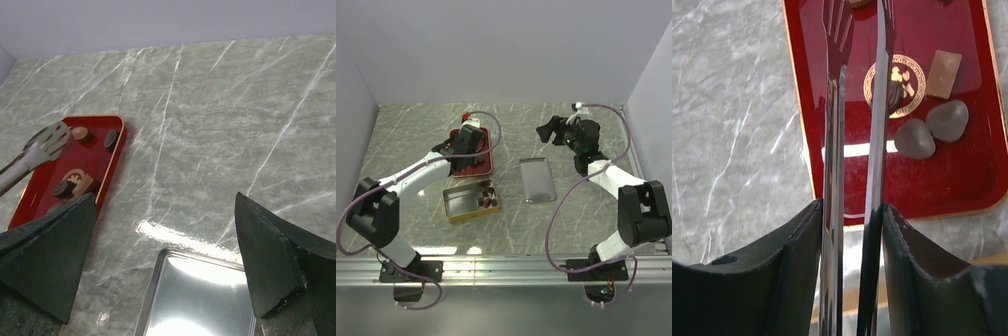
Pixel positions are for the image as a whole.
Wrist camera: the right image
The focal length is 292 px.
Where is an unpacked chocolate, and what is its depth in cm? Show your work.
Position in the image: (913, 137)
Opposite edges: (903, 124), (925, 158)
Span in the image = √((925 − 903)² + (158 − 124)²) = 40 px
True span ≈ 3.3 cm
Distance = focal length × true span ÷ span in the image = 292 × 3.3 ÷ 40 = 24.1 cm
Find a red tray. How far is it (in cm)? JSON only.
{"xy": [969, 179], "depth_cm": 24.8}
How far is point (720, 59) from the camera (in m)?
0.30
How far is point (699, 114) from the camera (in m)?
0.31
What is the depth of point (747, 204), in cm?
30.0
